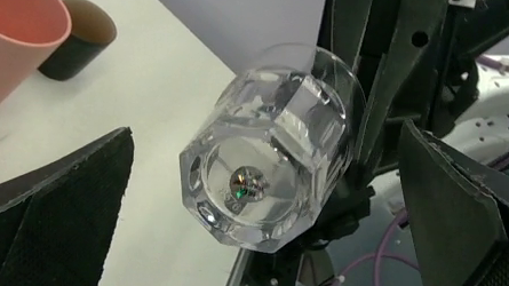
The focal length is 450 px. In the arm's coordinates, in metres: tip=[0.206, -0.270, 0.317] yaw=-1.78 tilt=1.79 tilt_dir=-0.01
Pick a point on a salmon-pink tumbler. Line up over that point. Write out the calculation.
Salmon-pink tumbler: at (5, 22)
Where the gripper would land: (263, 156)
Gap right in the picture ≈ -0.137 m
Gap up in the picture ≈ 0.257 m
Picture right, in the arm's axes = (cos(yaw), sin(yaw)) = (cos(-1.78), sin(-1.78)) = (-0.208, -0.978)
Picture up, in the arm's axes = (-sin(yaw), cos(yaw)) = (0.978, -0.208)
Move = gap right × picture right + gap up × picture up = -0.137 × (-0.208, -0.978) + 0.257 × (0.978, -0.208) = (0.280, 0.081) m
Target = tip + move = (0.206, -0.270) + (0.280, 0.081) = (0.486, -0.189) m
Distance to move = √(0.280² + 0.081²) = 0.291 m
Lined up before the move (within 0.02 m)? 0.291 ≥ 0.02, so no
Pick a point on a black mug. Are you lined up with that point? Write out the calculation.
Black mug: at (94, 28)
Where the gripper would land: (263, 156)
Gap right in the picture ≈ -0.077 m
Gap up in the picture ≈ 0.355 m
Picture right, in the arm's axes = (cos(yaw), sin(yaw)) = (cos(-1.78), sin(-1.78)) = (-0.208, -0.978)
Picture up, in the arm's axes = (-sin(yaw), cos(yaw)) = (0.978, -0.208)
Move = gap right × picture right + gap up × picture up = -0.077 × (-0.208, -0.978) + 0.355 × (0.978, -0.208) = (0.363, 0.001) m
Target = tip + move = (0.206, -0.270) + (0.363, 0.001) = (0.569, -0.269) m
Distance to move = √(0.363² + 0.001²) = 0.363 m
Lined up (within 0.02 m)? 0.363 ≥ 0.02, so no
